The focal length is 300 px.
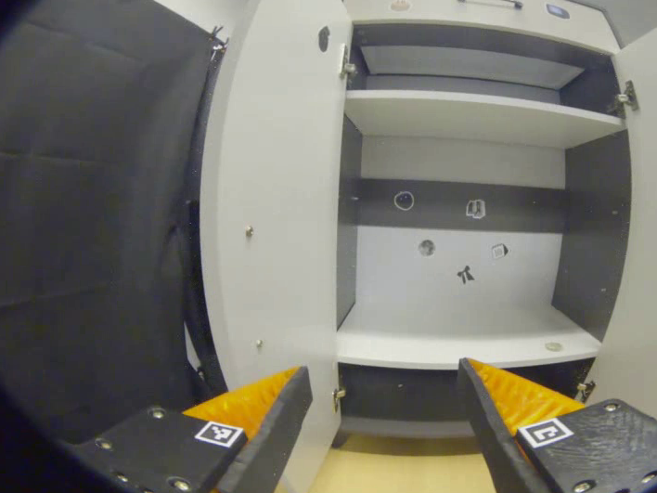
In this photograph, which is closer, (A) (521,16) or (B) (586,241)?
(A) (521,16)

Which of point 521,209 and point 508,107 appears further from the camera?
point 521,209

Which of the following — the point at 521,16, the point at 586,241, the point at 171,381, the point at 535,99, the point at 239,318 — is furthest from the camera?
the point at 171,381

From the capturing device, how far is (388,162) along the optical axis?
0.656 metres

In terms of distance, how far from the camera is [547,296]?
23.17 inches

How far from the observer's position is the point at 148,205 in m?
0.825

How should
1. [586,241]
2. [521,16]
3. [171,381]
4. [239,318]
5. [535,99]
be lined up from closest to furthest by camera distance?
[239,318] < [521,16] < [586,241] < [535,99] < [171,381]

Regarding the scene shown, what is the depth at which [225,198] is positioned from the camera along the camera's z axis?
18.0cm

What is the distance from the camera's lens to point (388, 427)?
1.640ft

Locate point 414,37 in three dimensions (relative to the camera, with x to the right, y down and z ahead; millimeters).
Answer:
(138, -424, 391)

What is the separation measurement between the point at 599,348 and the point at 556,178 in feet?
1.510

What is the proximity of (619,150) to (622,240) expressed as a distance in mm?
189

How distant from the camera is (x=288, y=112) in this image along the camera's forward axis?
24.1 cm

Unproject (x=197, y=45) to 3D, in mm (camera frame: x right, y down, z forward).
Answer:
(-599, -898, 870)

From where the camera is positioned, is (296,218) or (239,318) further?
(296,218)

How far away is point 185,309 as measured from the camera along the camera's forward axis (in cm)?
95.5

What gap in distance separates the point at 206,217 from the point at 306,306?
0.616ft

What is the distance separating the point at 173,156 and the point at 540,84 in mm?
1142

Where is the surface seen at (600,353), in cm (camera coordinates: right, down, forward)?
(47.0, 24.5, 33.0)

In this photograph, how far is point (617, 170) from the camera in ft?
1.051

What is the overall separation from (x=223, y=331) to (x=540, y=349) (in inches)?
20.06

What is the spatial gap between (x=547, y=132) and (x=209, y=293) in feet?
2.097

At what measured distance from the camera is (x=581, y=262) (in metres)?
0.459
